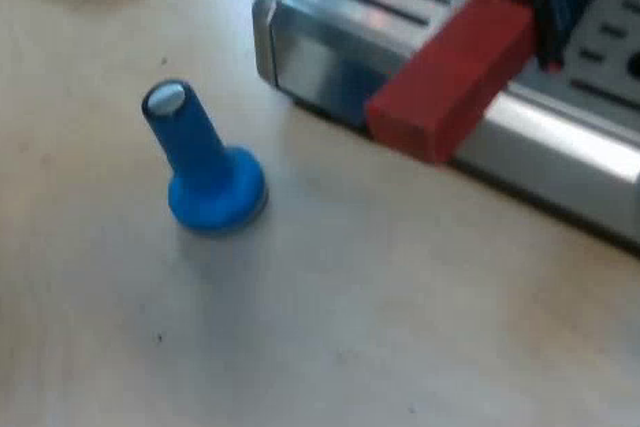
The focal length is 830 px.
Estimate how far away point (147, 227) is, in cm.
43.6
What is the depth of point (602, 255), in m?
0.364
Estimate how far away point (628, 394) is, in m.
0.330
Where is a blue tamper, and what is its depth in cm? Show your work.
Position in the image: (200, 160)
Edges: (185, 83), (228, 230)
Size in the image = √((228 - 185)² + (230 - 83)²) = 153 px
True size ≈ 7.3 cm
Depth = focal length × true size / size in the image = 830 × 7.3 / 153 = 39.6 cm
